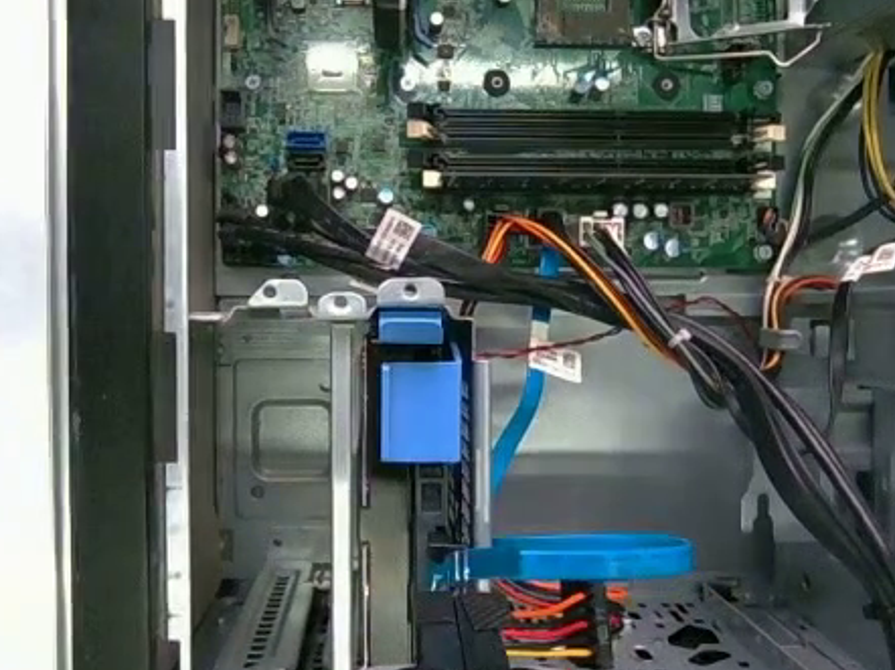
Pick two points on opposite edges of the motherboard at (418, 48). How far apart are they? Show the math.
Real size ≈ 23.2 cm
Edges: (221, 48), (758, 48)
Size in pixels = 758 − 221 = 537 px
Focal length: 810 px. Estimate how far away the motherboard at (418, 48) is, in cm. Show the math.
Distance from the camera = focal length × real size ÷ size in pixels = 810 × 23.2 ÷ 537 = 35.0 cm
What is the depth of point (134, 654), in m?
0.191
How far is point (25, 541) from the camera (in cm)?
36.3
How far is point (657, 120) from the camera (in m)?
0.346
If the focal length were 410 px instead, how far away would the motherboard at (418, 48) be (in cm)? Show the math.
Distance from the camera = focal length × real size ÷ size in pixels = 410 × 23.2 ÷ 537 = 17.7 cm
